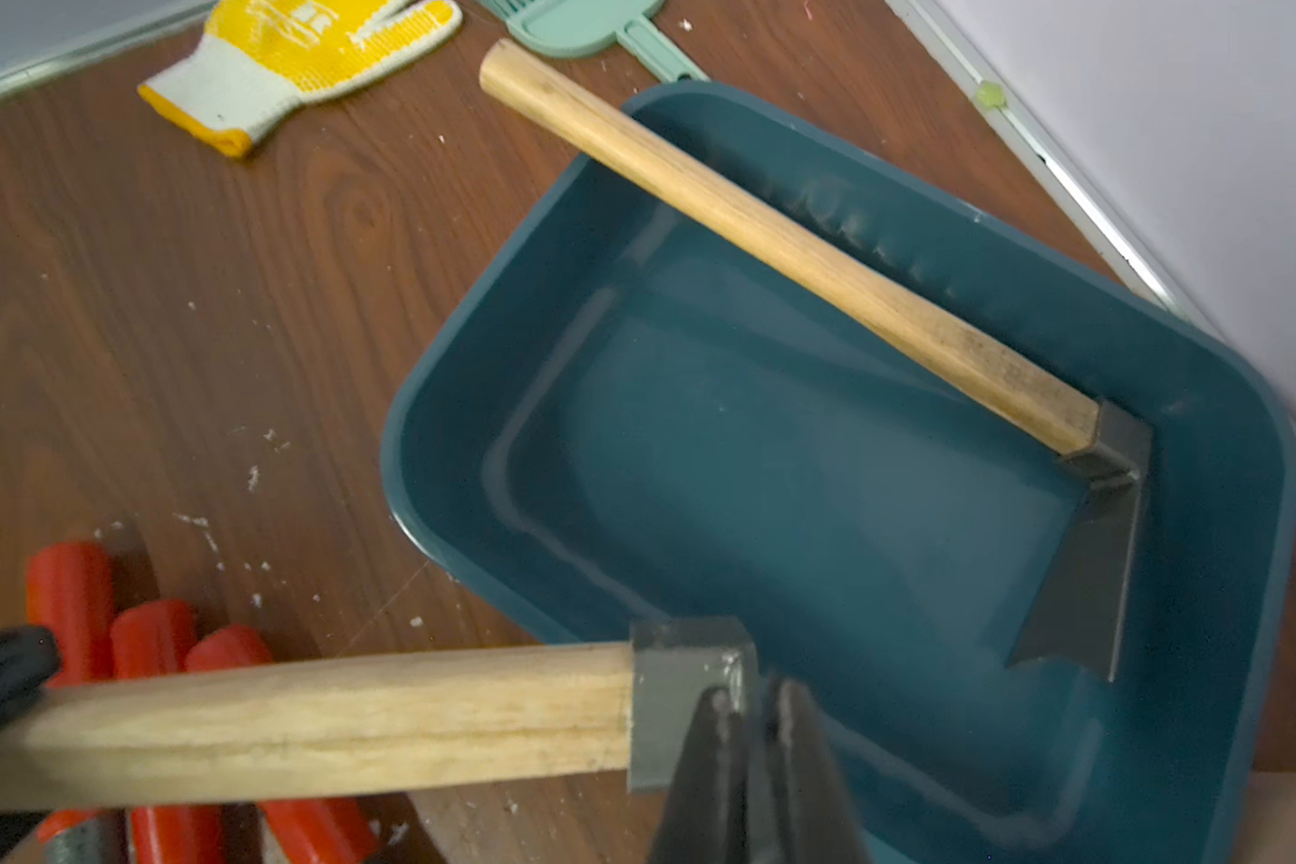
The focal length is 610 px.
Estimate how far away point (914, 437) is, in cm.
32.9
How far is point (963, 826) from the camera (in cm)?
26.6
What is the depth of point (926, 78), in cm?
43.0
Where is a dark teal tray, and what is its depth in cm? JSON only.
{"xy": [659, 444], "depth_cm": 32.2}
